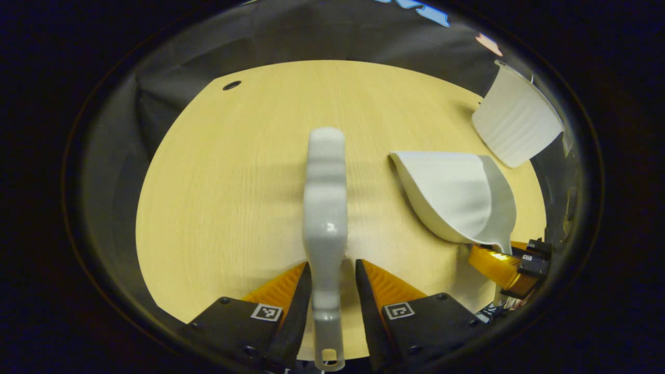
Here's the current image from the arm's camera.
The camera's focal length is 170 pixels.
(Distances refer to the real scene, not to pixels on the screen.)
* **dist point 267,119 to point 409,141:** 19.2 cm
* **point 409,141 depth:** 18.7 cm
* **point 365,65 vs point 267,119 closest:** point 267,119
